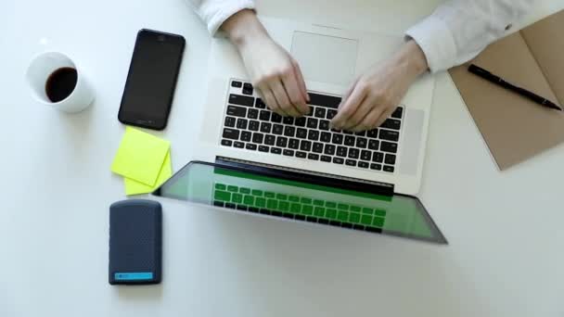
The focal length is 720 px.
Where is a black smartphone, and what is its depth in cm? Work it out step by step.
Pixel: (151, 80)
Edges: (139, 126), (163, 32)
Size in the image = √((163 - 139)² + (126 - 32)²) = 97 px
True size ≈ 15.3 cm
Depth = focal length × true size / size in the image = 720 × 15.3 / 97 = 113.6 cm
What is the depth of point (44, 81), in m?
1.096
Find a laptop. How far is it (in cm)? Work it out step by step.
Pixel: (314, 138)
Edges: (203, 110), (420, 163)
Size in the image = √((420 - 203)² + (163 - 110)²) = 223 px
True size ≈ 33.9 cm
Depth = focal length × true size / size in the image = 720 × 33.9 / 223 = 109.5 cm
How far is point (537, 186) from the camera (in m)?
1.084
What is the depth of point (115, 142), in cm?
112.7
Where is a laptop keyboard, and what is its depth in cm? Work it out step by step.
Pixel: (308, 133)
Edges: (224, 118), (397, 149)
Size in the image = √((397 - 224)² + (149 - 118)²) = 176 px
True size ≈ 26.6 cm
Depth = focal length × true size / size in the image = 720 × 26.6 / 176 = 108.8 cm
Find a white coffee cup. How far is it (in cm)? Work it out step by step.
Pixel: (46, 70)
Edges: (32, 60), (87, 106)
Size in the image = √((87 - 32)² + (106 - 60)²) = 72 px
True size ≈ 10.9 cm
Depth = focal length × true size / size in the image = 720 × 10.9 / 72 = 109.0 cm
